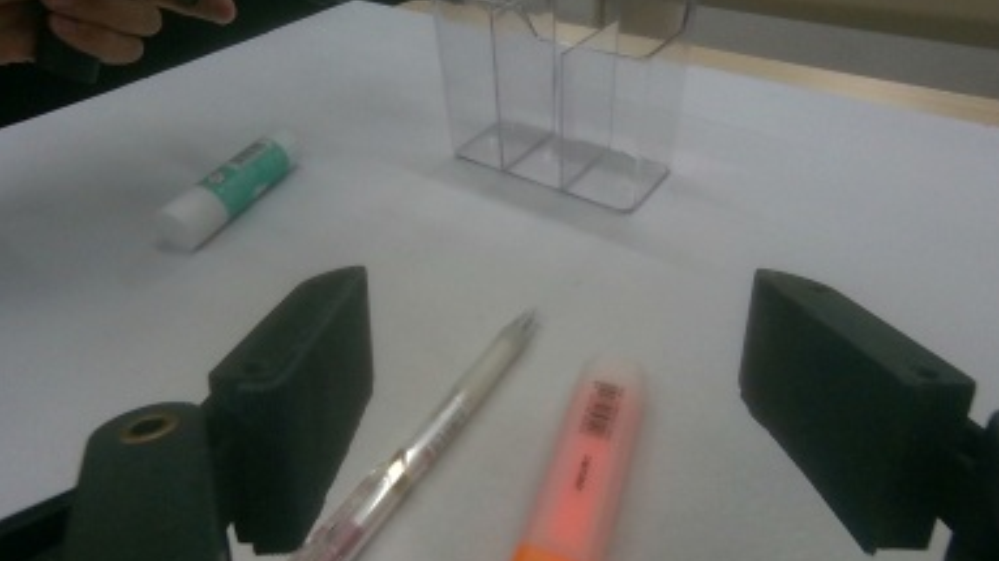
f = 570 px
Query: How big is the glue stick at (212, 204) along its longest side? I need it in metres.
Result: 0.096m
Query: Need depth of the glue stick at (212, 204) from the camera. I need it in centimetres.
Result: 30.5cm
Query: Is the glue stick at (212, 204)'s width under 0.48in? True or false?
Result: False
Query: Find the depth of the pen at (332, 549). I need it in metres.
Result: 0.181m
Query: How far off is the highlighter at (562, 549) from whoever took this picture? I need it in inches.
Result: 6.5in
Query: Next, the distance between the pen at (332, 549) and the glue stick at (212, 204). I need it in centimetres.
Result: 20.2cm
